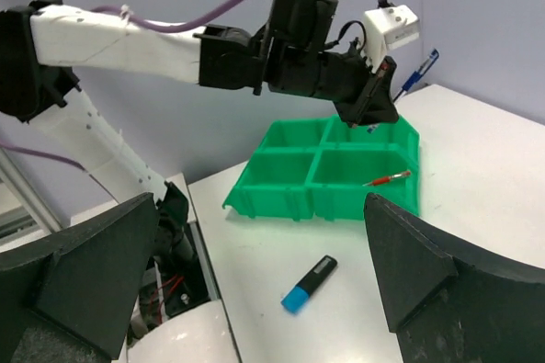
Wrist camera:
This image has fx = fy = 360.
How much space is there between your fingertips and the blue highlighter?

16.0 in, roughly.

